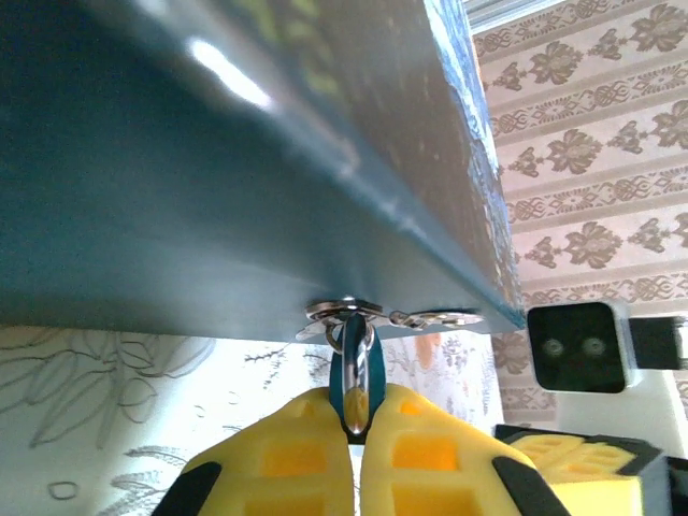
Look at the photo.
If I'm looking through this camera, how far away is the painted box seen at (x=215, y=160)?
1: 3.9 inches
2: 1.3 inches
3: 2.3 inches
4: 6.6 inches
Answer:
2
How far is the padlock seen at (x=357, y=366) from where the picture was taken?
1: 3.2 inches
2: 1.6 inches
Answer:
1
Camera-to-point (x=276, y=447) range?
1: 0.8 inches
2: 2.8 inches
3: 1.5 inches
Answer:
2
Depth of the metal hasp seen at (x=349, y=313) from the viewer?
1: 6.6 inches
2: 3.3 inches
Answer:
2
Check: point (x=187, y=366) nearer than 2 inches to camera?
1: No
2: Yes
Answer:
1
